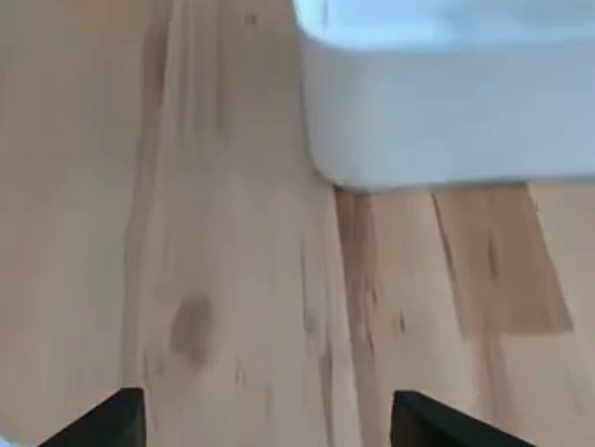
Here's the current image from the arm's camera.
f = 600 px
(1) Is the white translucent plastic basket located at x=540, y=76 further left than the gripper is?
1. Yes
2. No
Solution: 2.
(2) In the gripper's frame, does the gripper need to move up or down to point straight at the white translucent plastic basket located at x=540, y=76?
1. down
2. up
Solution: 2.
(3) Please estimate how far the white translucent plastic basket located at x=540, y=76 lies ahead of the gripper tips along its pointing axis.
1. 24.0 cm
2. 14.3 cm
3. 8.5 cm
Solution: 2.
